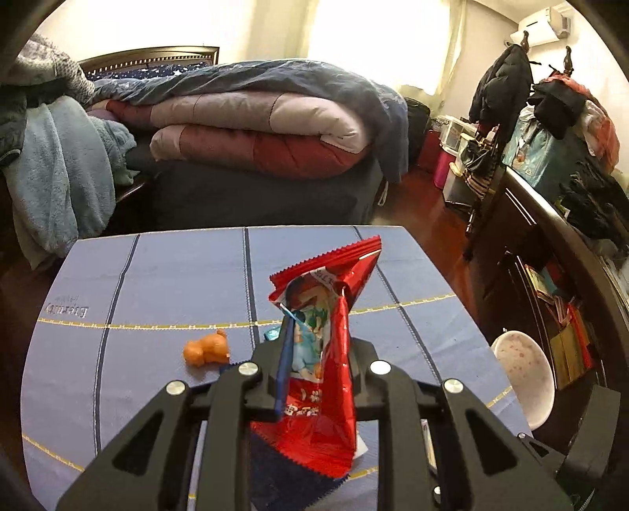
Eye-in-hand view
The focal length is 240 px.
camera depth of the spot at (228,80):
38 centimetres
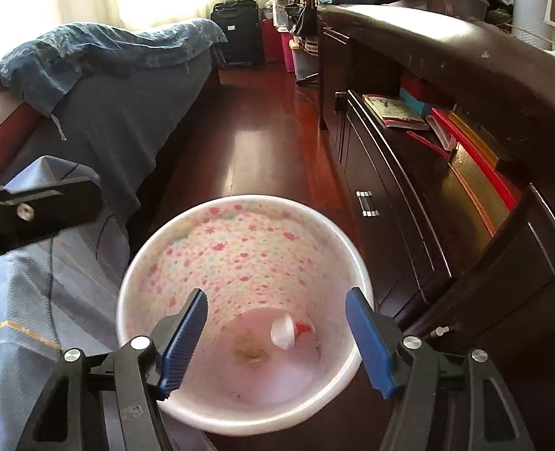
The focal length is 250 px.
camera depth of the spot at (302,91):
156 centimetres
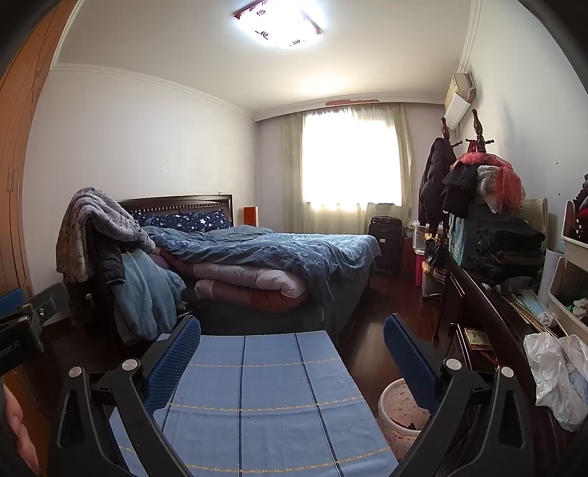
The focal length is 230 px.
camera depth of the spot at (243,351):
60 centimetres
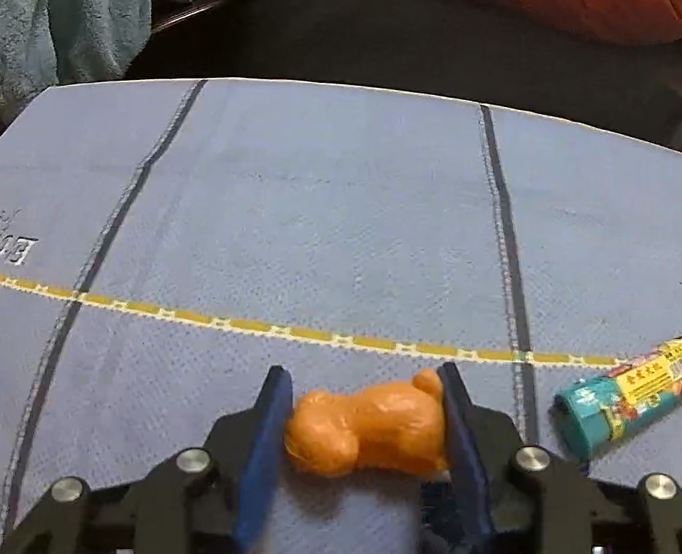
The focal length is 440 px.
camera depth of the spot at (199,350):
14 centimetres
